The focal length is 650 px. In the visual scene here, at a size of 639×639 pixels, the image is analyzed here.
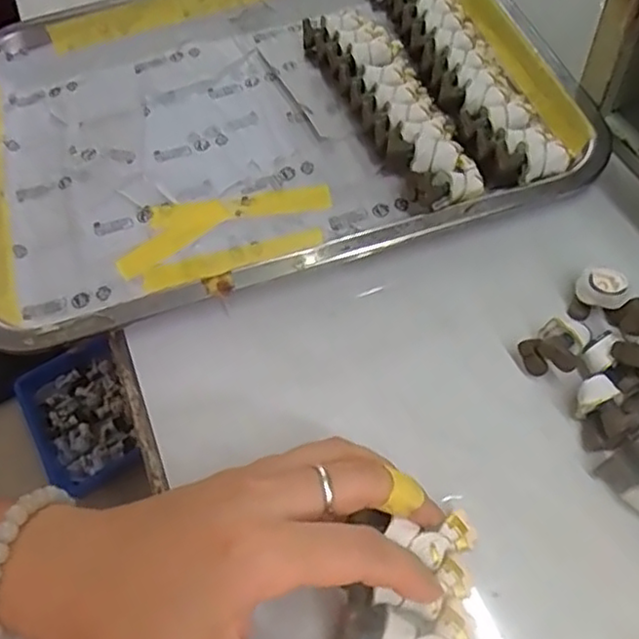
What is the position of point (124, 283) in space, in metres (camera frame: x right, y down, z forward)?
(-0.104, -0.020, 0.345)

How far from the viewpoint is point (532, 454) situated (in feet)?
0.95

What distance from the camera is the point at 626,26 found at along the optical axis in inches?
12.28

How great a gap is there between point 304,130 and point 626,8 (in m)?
0.18

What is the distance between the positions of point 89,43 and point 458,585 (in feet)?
1.33

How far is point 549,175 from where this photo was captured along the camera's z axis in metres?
0.34

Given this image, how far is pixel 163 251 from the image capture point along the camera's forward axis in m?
0.35

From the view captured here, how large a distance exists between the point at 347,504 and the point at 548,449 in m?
0.10

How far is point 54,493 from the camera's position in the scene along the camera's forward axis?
0.871ft

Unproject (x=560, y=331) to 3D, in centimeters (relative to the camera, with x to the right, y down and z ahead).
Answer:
(10.8, 0.5, 29.6)

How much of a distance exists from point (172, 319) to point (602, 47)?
262 millimetres

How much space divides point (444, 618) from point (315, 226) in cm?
19.7

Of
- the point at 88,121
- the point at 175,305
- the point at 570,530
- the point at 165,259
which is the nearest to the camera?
the point at 570,530

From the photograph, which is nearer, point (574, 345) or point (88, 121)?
point (574, 345)

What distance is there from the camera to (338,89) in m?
0.39

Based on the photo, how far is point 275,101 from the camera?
0.40m

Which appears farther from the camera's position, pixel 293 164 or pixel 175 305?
pixel 293 164

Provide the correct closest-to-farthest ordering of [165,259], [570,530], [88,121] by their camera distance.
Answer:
1. [570,530]
2. [165,259]
3. [88,121]

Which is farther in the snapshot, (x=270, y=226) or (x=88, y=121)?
(x=88, y=121)

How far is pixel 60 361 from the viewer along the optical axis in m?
1.17

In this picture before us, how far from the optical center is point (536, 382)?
0.995 ft

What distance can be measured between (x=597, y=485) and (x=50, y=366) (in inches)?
42.08

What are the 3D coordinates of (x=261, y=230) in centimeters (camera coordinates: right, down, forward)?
(-3.2, -4.9, 35.6)
